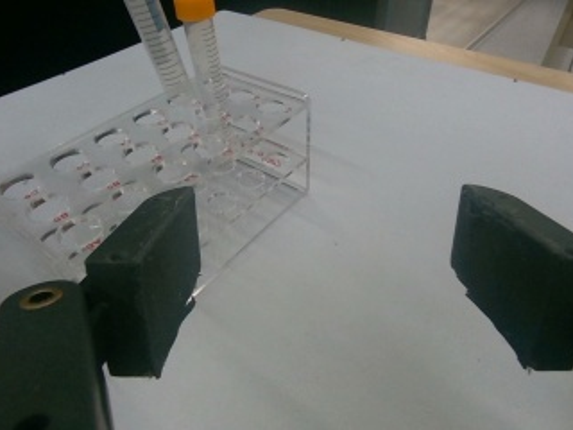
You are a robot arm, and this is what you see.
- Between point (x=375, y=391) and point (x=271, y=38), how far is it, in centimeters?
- It comes to 42.5 centimeters.
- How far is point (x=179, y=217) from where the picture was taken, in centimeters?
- Looks like 8.9 centimeters.
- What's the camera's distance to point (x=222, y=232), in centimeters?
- Roughly 24.5 centimeters from the viewpoint.
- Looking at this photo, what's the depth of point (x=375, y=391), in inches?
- It's about 6.9 inches away.
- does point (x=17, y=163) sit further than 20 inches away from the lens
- No
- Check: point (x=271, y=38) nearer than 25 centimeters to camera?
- No
